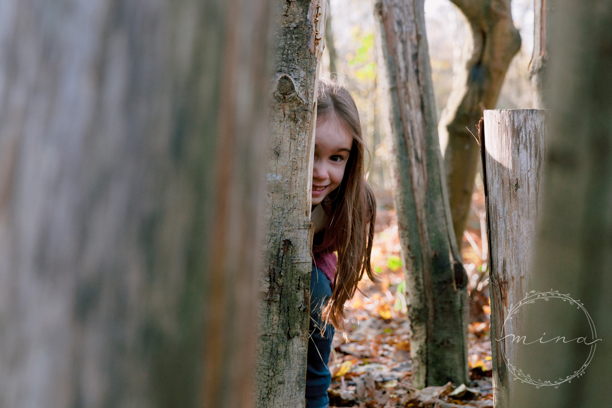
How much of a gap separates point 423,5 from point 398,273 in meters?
5.08

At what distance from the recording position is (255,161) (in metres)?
0.59

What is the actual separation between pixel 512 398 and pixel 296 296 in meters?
0.75

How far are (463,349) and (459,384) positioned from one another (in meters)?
0.23

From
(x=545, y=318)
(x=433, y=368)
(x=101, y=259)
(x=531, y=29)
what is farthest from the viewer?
(x=531, y=29)

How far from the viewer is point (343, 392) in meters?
3.06

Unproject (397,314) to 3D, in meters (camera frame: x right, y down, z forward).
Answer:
(1.14, 1.38, 5.45)

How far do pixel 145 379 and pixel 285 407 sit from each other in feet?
3.53

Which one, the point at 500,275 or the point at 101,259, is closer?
the point at 101,259

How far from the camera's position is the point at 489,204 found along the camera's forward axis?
1867mm

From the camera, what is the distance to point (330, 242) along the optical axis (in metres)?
2.42

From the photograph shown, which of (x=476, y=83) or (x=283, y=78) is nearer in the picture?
(x=283, y=78)

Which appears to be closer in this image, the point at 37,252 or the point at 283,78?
the point at 37,252

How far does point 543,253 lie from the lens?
1.94 ft

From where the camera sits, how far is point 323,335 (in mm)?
2541

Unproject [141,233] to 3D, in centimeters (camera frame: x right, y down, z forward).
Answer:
(-19, 3, 51)

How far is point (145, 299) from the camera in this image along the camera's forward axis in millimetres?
512

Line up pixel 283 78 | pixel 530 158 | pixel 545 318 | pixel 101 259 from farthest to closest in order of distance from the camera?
pixel 530 158, pixel 283 78, pixel 545 318, pixel 101 259

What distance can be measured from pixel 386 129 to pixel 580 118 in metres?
2.72

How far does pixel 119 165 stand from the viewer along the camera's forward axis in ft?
1.66

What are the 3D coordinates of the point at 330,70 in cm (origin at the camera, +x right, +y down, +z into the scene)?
(62, -337, 1102)

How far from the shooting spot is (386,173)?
2203 cm

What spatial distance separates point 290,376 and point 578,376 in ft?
3.41
